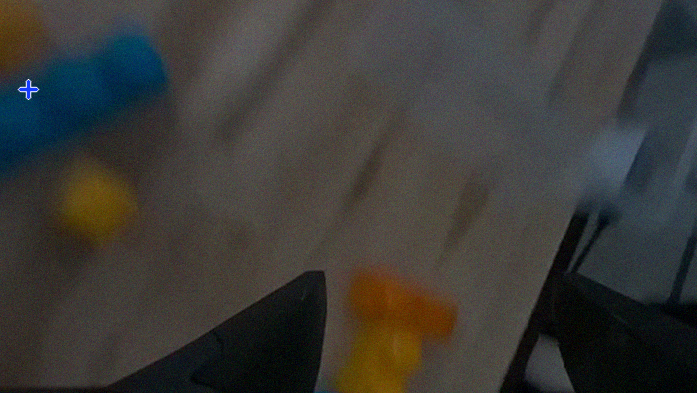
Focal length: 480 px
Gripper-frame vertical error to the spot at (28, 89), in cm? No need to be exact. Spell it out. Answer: Three centimetres up
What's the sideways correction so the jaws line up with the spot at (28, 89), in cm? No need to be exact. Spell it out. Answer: Nineteen centimetres to the left
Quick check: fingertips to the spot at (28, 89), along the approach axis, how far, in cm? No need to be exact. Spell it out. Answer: Fourteen centimetres
